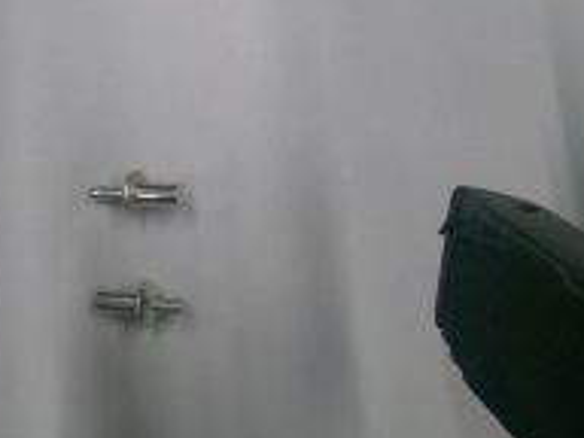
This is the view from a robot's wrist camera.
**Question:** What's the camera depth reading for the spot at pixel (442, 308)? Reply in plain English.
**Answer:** Depth: 10.1 cm.

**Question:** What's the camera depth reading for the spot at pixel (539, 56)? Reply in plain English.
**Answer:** Depth: 14.6 cm.

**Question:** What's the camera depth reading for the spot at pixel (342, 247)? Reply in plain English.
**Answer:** Depth: 13.6 cm.

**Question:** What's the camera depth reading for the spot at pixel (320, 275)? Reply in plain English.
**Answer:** Depth: 13.5 cm.

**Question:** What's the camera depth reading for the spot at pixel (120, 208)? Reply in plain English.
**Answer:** Depth: 13.1 cm.

